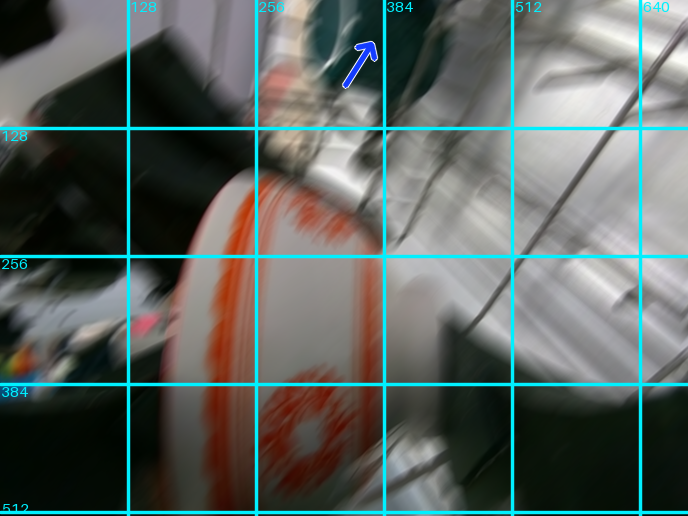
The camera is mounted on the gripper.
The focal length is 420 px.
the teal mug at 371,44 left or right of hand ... right
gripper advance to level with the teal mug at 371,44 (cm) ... 22.3
